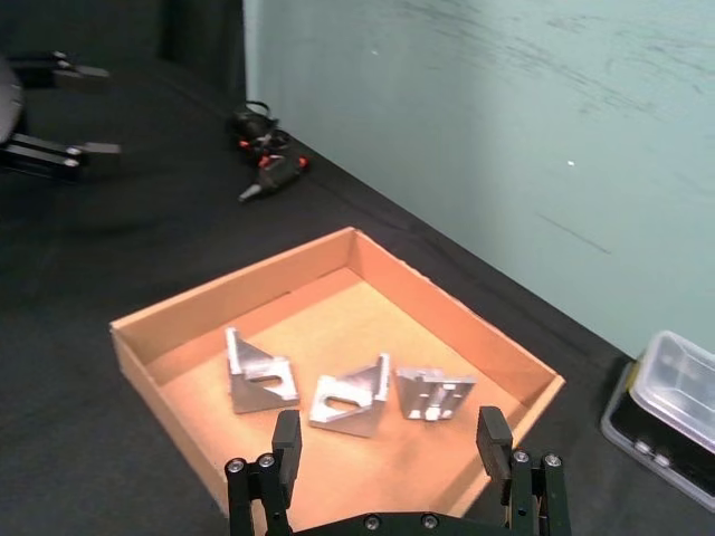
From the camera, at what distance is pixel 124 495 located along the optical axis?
21.7 cm

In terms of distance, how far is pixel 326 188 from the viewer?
0.496 meters

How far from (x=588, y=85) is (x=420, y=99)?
0.268 meters

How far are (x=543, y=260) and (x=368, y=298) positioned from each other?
42.7 cm

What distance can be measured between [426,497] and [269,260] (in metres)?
0.184

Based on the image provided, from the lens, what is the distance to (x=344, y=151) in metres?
0.915

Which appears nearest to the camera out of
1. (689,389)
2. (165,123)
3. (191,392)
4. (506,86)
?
(191,392)

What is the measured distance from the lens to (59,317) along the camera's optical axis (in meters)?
0.291

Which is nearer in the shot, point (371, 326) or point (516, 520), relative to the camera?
point (516, 520)

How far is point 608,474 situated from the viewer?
0.284 meters

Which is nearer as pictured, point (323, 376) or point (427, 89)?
point (323, 376)

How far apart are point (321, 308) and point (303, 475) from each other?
0.437 ft

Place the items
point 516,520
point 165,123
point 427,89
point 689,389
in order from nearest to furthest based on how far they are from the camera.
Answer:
point 516,520 → point 689,389 → point 165,123 → point 427,89

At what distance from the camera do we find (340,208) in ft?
1.535

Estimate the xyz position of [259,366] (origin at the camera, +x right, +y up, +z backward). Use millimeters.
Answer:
(-62, -62, -280)

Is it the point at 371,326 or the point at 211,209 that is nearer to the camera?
the point at 371,326

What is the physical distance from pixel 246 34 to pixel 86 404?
90.4 cm

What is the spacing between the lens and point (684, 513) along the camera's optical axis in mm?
273

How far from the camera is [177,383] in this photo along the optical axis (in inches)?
10.61

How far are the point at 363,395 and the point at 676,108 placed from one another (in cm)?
50.7

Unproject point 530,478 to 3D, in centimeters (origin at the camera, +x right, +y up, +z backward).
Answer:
(5.1, -6.1, -12.7)

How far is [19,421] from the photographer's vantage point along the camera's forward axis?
0.235m

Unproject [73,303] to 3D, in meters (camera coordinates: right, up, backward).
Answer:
(-0.196, -0.024, -0.302)
